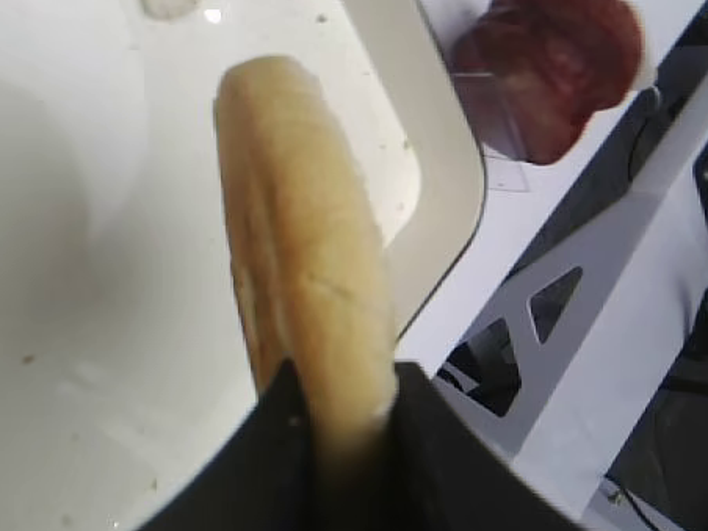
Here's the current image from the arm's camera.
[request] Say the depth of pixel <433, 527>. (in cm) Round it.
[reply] 7 centimetres
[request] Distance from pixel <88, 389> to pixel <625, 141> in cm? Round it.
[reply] 35 centimetres
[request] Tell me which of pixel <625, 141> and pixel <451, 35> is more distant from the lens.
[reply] pixel <625, 141>
